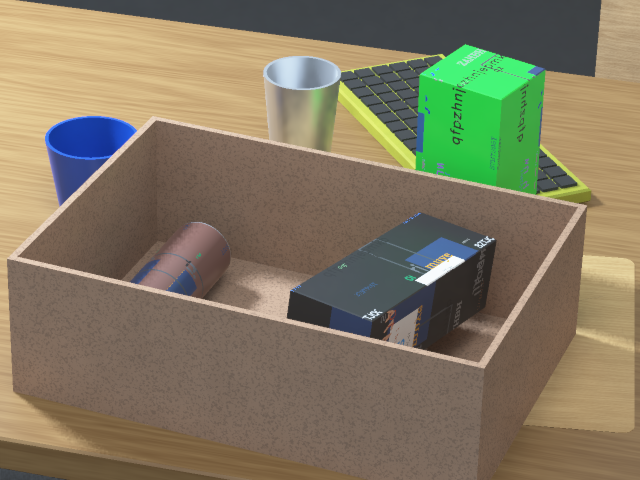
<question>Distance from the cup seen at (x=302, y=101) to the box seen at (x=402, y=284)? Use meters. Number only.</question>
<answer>0.33</answer>
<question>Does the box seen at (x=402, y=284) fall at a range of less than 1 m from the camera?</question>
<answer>no</answer>
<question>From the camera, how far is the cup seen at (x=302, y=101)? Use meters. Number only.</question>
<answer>2.14</answer>
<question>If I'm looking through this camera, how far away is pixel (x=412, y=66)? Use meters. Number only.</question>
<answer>2.39</answer>
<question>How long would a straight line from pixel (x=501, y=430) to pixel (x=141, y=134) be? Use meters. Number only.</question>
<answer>0.42</answer>
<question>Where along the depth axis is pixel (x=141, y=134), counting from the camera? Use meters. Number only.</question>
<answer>2.03</answer>
